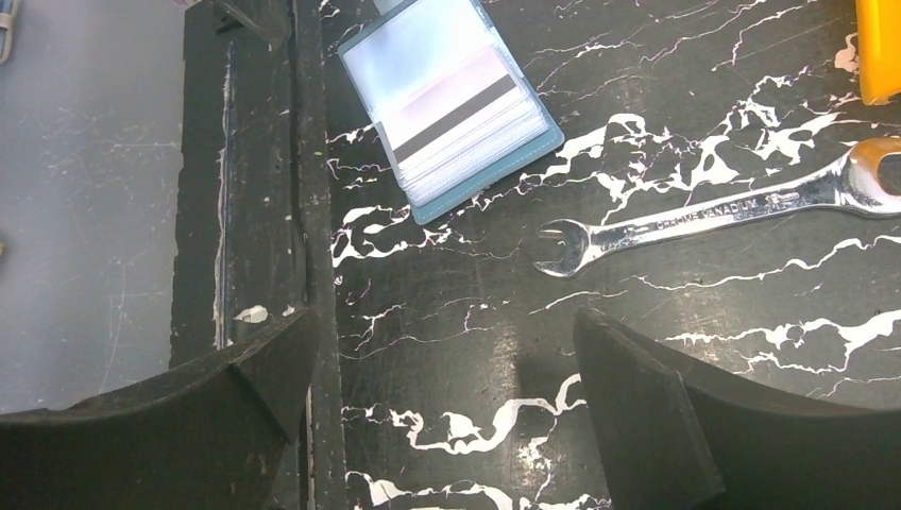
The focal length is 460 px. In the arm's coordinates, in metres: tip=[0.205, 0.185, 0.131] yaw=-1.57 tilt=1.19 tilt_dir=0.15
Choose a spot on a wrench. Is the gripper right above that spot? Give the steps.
Wrench: pixel (843, 186)
Going straight down, the gripper lands at: (522, 351)
Error right in the image ≈ 0.159 m
Error up in the image ≈ 0.068 m
Image right, in the arm's axes = (cos(yaw), sin(yaw)) = (cos(-1.57), sin(-1.57)) = (0.001, -1.000)
Image up, in the arm's axes = (-sin(yaw), cos(yaw)) = (1.000, 0.001)
Move = error right × image right + error up × image up = 0.159 × (0.001, -1.000) + 0.068 × (1.000, 0.001) = (0.068, -0.159) m
New position = tip + move = (0.205, 0.185) + (0.068, -0.159) = (0.273, 0.026) m
Distance to move = √(0.068² + (-0.159)²) = 0.173 m
Lined up (within 0.02 m)? 0.173 ≥ 0.02, so no
